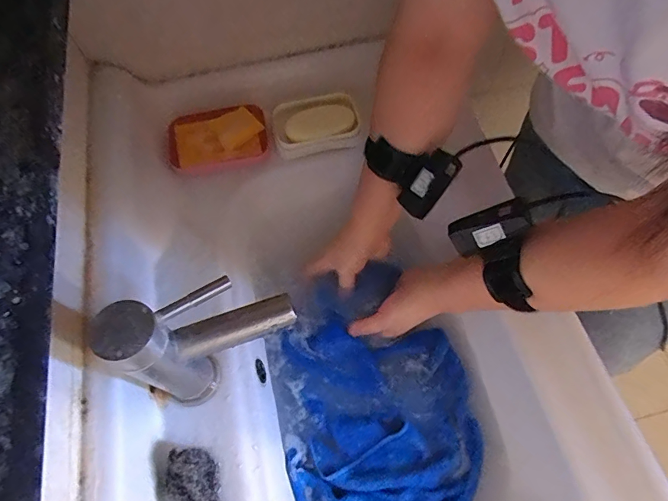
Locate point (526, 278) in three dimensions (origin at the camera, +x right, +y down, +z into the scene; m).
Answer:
(0.169, 0.024, 0.372)

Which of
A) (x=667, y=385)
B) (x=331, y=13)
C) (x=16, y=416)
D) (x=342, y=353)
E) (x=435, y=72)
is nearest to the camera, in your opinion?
(x=16, y=416)

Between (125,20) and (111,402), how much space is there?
43.0 centimetres

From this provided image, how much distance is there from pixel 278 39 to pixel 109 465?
0.531 metres

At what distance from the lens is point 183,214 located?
520 mm

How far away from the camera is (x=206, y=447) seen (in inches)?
16.16

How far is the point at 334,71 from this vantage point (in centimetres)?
58.9

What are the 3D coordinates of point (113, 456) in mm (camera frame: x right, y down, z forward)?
(-180, 169, 347)

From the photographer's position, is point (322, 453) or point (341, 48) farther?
point (341, 48)

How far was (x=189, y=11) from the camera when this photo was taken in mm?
558

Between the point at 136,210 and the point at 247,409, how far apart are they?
0.847ft

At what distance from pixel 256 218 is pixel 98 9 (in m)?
0.288

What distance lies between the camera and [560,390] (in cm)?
44.5

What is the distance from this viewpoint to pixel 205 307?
51.2 centimetres

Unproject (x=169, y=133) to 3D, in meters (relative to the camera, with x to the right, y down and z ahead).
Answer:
(-0.212, -0.151, 0.548)

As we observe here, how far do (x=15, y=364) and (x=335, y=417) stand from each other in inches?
14.77

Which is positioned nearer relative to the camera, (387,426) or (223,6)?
(387,426)

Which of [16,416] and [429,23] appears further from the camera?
[429,23]

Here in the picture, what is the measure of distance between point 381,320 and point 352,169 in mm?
215

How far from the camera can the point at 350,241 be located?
0.506 metres

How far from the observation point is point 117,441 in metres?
0.353

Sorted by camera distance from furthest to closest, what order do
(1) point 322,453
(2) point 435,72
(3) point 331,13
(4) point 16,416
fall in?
1. (3) point 331,13
2. (1) point 322,453
3. (2) point 435,72
4. (4) point 16,416

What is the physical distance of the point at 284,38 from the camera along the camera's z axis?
581mm
